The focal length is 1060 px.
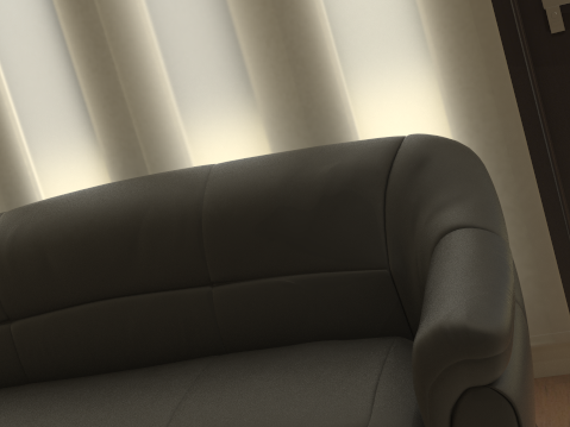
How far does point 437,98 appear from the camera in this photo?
10.2ft

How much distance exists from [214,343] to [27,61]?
3.70 feet

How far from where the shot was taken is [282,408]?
250 cm

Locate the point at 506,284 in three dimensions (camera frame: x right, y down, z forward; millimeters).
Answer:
(490, 157, 2442)

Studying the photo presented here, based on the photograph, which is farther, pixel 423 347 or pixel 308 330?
pixel 308 330

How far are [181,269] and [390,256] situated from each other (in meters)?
0.59

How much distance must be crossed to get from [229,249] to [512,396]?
0.96m

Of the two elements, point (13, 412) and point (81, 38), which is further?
point (81, 38)

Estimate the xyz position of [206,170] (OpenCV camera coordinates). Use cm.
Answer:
(-23, -13, 308)

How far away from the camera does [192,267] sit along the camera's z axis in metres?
2.98

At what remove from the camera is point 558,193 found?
10.3 ft

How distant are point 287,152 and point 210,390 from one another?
2.43 feet

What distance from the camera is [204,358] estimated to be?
295 cm

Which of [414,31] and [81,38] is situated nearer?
[414,31]

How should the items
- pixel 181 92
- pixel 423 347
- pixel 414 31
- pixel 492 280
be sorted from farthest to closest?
pixel 181 92
pixel 414 31
pixel 492 280
pixel 423 347

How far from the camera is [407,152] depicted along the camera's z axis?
9.56 feet

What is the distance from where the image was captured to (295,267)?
2.91 metres

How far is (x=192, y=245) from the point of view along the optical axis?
9.74 ft

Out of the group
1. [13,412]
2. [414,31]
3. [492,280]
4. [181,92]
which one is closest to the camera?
[492,280]

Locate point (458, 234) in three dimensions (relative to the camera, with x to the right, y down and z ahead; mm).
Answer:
(425, 51, 2677)

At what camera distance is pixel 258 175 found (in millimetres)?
2977

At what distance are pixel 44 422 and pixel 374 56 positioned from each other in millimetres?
1393

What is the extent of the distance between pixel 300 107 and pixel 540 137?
696 millimetres
